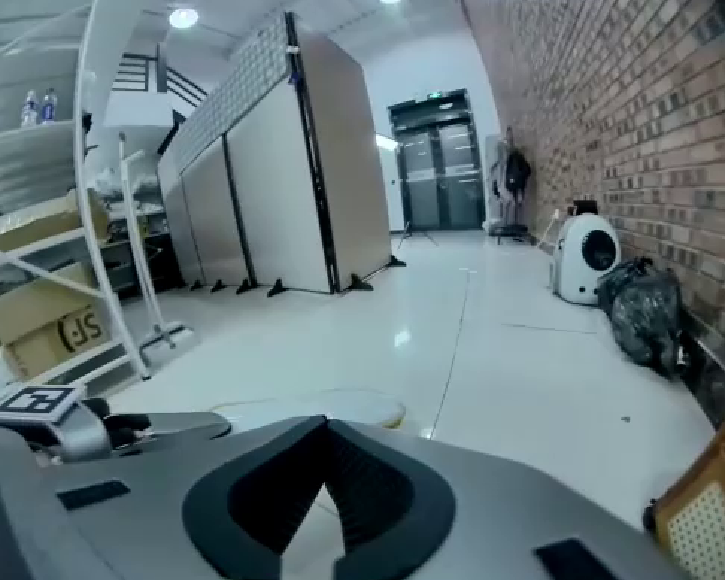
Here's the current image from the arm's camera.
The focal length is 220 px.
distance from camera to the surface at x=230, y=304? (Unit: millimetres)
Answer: Close to 1392mm.
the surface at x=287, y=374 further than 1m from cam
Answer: No.
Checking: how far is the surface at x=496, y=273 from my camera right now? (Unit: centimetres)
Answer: Maybe 147.2cm.
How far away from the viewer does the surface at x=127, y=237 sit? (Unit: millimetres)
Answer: 2474mm or so.
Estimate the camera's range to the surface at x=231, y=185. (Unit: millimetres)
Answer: 1501mm or so.
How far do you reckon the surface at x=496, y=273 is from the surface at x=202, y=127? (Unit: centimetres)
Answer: They're about 263.4cm apart.
